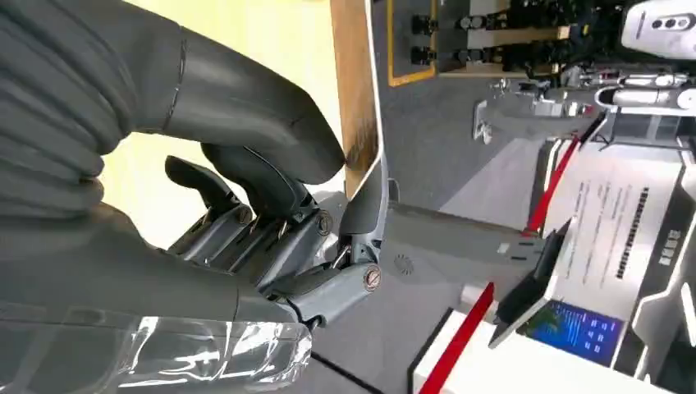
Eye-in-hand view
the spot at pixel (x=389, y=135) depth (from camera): 228 centimeters
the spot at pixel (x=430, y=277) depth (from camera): 142 centimeters
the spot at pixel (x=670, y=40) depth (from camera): 148 centimeters
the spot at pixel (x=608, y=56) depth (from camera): 168 centimeters
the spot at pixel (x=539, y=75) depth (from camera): 193 centimeters
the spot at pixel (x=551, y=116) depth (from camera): 324 centimeters
